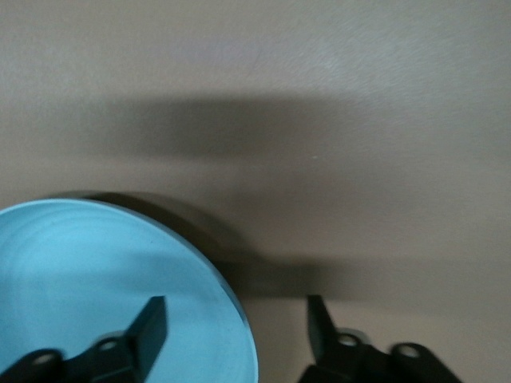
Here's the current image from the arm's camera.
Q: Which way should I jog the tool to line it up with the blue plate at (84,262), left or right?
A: left
